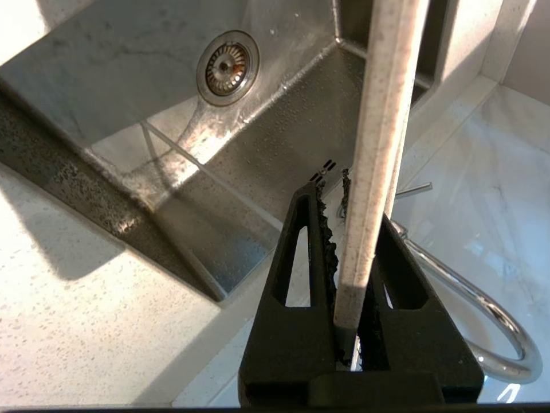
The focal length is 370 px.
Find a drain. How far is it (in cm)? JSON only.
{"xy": [230, 59], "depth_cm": 54.1}
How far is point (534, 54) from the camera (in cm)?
65.3
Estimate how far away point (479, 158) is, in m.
0.666
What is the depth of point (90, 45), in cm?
39.3
